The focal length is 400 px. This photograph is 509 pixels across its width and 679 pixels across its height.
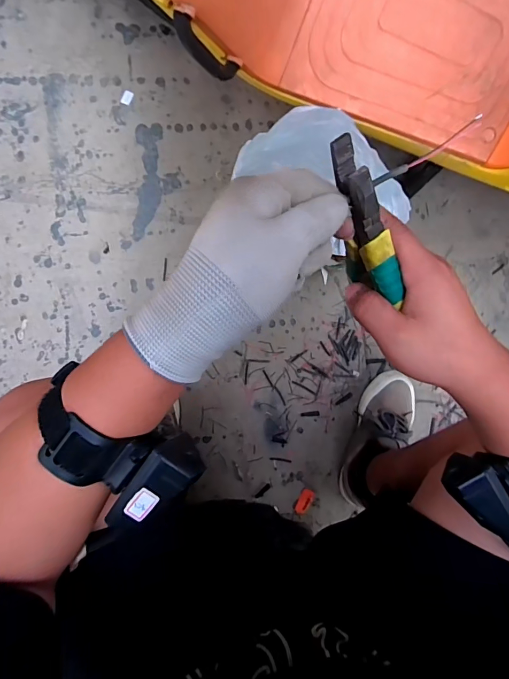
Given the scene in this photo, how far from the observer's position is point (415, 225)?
2.730 feet

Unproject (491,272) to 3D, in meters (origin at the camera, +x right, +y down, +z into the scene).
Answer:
(0.506, -0.142, 0.854)

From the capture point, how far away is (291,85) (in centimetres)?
59.1

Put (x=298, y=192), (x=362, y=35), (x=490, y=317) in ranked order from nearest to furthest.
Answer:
(x=298, y=192), (x=362, y=35), (x=490, y=317)

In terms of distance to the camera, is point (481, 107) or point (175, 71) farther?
point (175, 71)

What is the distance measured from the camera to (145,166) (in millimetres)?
791

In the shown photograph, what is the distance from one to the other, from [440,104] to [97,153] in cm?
61.3

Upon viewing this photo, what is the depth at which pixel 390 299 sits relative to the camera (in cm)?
28.0

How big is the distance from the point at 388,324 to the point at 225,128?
26.93 inches

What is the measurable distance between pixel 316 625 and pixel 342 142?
0.440 m

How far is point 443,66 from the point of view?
562 mm

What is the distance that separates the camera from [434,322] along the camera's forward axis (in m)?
0.263

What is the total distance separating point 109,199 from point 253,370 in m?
0.440

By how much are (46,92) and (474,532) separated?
3.229 feet

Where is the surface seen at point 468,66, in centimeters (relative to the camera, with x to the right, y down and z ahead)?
(29.9, -38.1, 55.9)

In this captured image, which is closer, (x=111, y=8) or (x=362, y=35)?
(x=362, y=35)

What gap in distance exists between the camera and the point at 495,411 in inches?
10.99

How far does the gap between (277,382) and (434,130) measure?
0.500 meters

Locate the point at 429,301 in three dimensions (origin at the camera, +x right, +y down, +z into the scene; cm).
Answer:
(11.5, -2.5, 26.3)

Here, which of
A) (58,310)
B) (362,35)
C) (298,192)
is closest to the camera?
(298,192)

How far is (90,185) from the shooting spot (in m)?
0.783

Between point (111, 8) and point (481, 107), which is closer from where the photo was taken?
point (481, 107)

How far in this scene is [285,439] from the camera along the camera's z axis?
2.640ft
